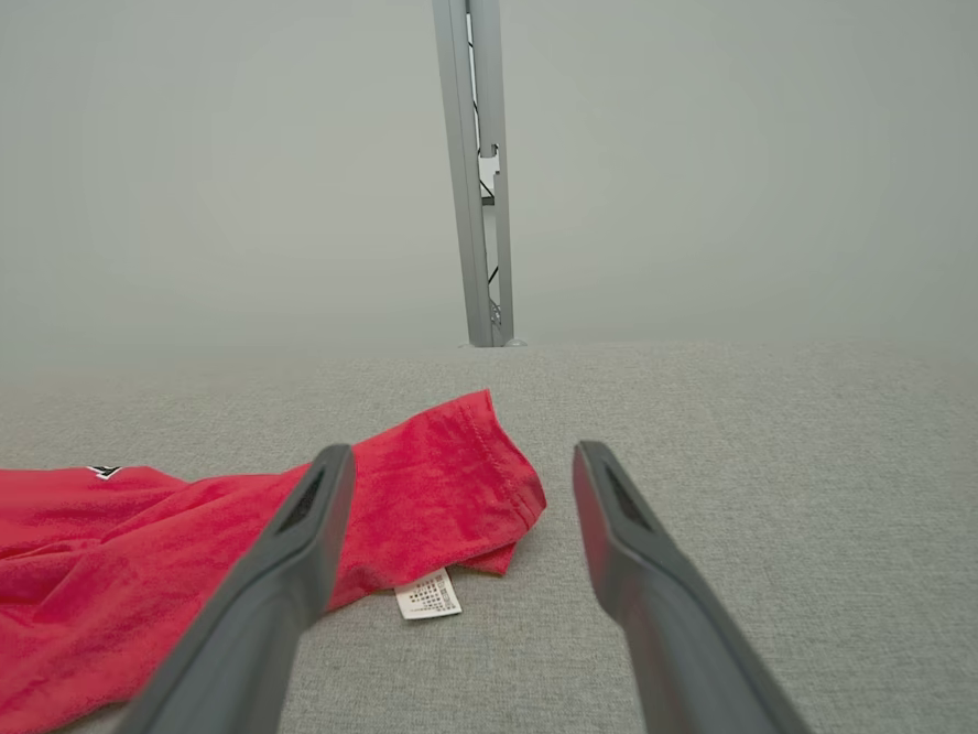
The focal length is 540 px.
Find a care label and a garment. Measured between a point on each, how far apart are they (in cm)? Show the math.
Care label: at (425, 596), depth ≈ 24.2 cm
Garment: at (47, 578), depth ≈ 25.1 cm
Difference across the image ≈ 17.7 cm
Depth difference = 25.1 − 24.2 = 0.9 cm
Distance = √(difference across the image² + depth difference²) = √(17.7² + 0.9²) = 17.7 cm
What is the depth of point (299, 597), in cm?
8.2
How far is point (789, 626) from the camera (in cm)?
21.5
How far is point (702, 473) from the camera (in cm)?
29.9
